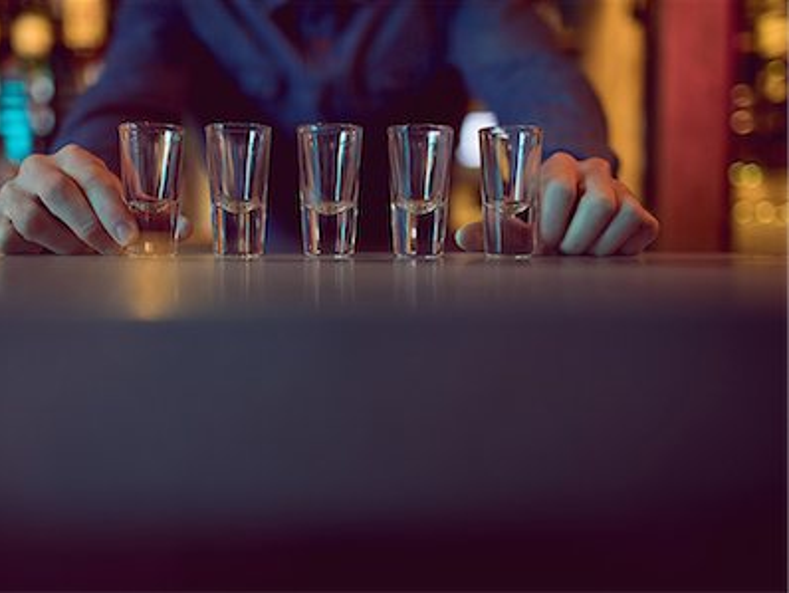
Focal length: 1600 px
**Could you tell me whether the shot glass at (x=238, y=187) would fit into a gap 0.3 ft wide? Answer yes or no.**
yes

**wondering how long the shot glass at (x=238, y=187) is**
My estimate is 0.3 ft.

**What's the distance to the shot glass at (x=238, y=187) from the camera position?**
Roughly 4.0 ft from the viewpoint.

